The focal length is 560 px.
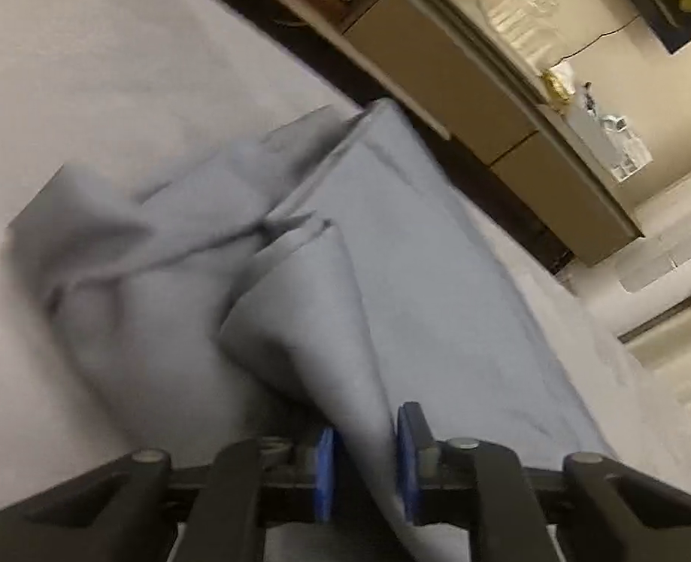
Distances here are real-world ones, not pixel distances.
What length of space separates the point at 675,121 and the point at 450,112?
1.017m

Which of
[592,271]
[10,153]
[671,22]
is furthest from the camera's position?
[592,271]

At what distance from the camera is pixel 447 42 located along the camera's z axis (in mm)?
1303

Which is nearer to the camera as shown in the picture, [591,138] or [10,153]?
[10,153]

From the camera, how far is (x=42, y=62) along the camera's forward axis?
17.9 cm

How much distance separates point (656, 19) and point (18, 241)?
1.863 m

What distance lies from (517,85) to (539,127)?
0.445 feet

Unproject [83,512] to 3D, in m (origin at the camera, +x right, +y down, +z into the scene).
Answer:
(-0.042, 0.036, 0.075)

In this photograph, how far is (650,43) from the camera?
5.126 ft

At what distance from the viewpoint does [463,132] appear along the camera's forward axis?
1489 mm

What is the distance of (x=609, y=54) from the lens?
1.623 meters

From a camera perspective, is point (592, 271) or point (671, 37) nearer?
point (671, 37)

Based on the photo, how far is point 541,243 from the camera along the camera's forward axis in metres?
1.883

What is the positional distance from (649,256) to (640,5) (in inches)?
34.27

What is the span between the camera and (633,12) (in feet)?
4.907

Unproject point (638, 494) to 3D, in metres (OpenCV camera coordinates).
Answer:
(0.047, 0.034, 0.075)

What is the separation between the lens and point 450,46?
131.0 centimetres

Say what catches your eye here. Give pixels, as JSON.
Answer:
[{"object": "grey-blue garment", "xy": [365, 306]}]
